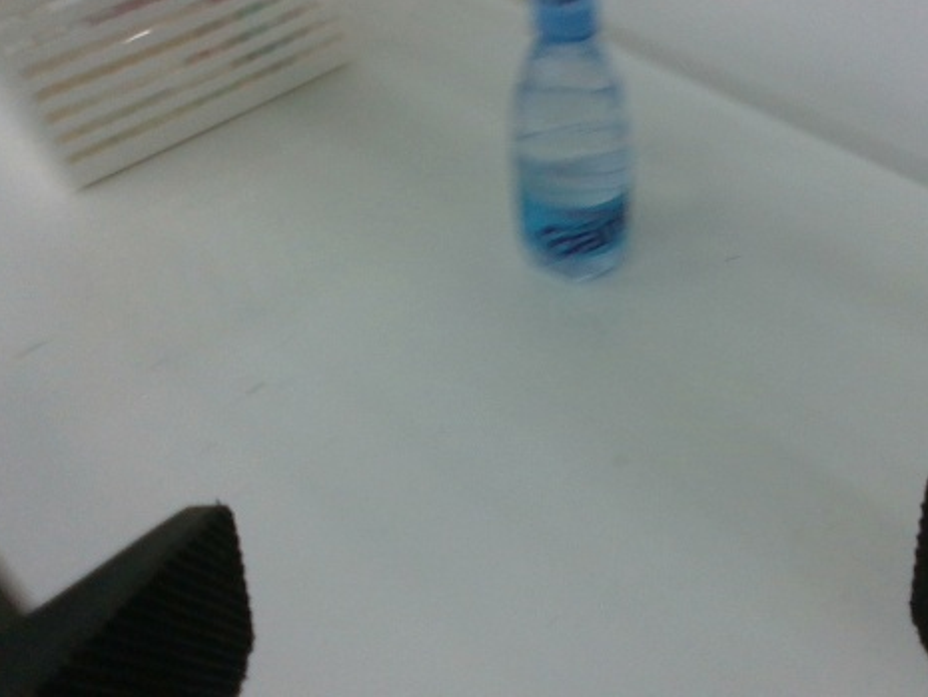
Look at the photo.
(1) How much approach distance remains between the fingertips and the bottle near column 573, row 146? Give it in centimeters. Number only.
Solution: 37
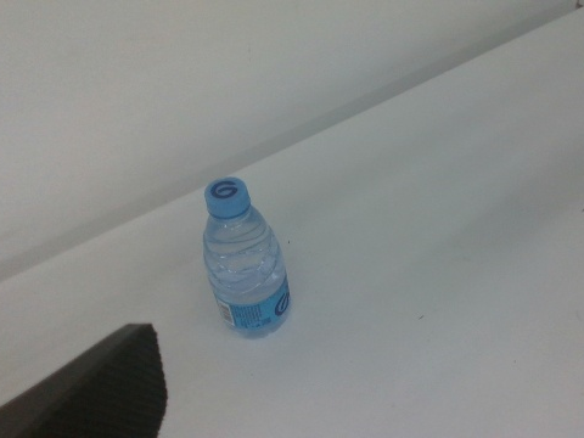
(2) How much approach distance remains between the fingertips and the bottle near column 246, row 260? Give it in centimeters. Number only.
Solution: 29
